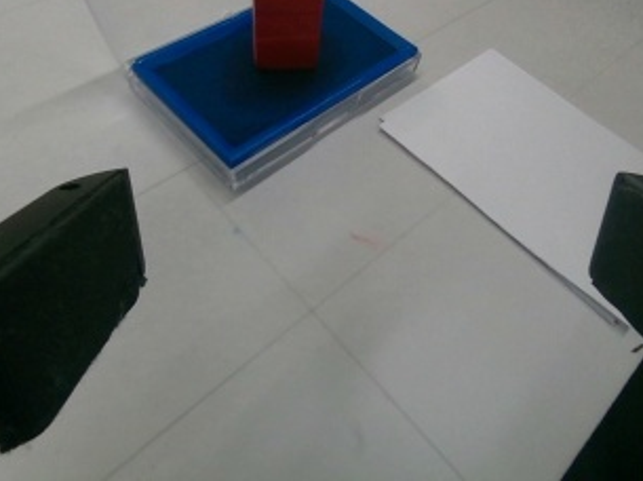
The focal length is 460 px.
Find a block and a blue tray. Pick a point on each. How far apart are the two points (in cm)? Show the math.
Block: pixel (287, 24), depth ≈ 21.8 cm
Blue tray: pixel (237, 102), depth ≈ 22.4 cm
Difference in the image plane ≈ 4.4 cm
Depth difference = 22.4 - 21.8 = 0.6 cm
Total distance = √(difference in the image plane² + depth difference²) = √(4.4² + 0.6²) = 4.4 cm
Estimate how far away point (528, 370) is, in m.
0.186
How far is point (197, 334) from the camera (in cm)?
17.7
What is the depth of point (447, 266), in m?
0.206
